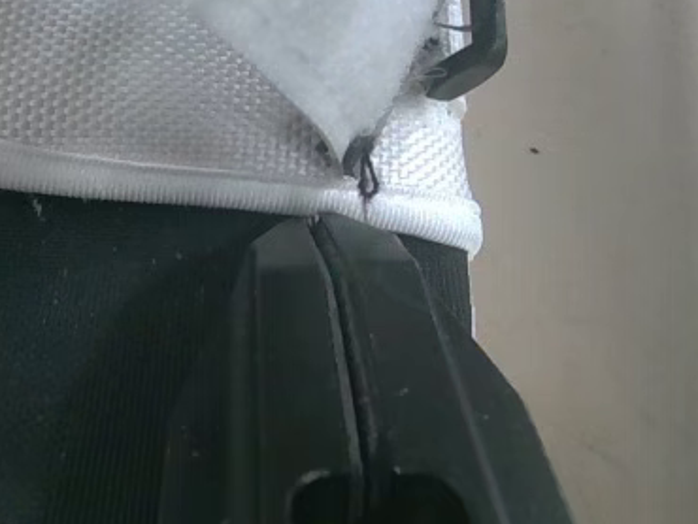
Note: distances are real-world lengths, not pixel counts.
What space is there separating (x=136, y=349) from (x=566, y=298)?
8.1 centimetres

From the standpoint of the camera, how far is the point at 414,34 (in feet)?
0.28

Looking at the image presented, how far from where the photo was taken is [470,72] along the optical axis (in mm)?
89

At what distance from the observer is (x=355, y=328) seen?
66mm

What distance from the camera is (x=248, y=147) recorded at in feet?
0.32

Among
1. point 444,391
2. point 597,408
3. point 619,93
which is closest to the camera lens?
point 444,391

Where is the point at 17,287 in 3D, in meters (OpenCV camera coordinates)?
(-0.041, 0.003, 0.089)

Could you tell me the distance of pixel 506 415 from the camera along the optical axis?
0.06 metres

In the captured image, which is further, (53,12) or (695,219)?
(695,219)

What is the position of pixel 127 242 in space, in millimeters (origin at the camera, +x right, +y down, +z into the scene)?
(-28, -3, 94)

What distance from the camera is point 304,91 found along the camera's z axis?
80 mm

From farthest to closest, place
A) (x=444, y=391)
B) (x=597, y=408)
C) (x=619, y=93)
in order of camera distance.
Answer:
(x=619, y=93)
(x=597, y=408)
(x=444, y=391)

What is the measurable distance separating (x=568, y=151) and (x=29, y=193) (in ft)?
0.37

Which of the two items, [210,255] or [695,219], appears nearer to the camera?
[210,255]

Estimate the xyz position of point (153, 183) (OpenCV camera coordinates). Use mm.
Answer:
(-25, -10, 93)

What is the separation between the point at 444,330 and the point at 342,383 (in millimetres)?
12

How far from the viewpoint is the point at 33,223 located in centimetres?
9.1

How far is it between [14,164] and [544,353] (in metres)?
0.09

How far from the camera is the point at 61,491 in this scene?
81mm

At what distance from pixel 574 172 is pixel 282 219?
8.3cm

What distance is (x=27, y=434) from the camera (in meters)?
0.08

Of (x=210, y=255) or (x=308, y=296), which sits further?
(x=210, y=255)

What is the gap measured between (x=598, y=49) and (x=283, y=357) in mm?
150
